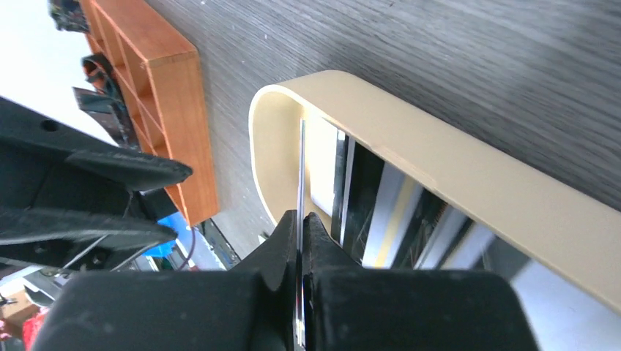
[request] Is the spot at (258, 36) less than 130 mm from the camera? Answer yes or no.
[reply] no
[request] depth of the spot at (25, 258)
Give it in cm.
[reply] 17.0 cm
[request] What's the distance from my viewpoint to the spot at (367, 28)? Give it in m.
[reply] 0.141 m
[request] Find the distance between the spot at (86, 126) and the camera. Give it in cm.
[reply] 73.6 cm
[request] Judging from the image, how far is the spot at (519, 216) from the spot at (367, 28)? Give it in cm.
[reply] 10.0 cm
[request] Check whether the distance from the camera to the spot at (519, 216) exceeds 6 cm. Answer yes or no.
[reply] yes
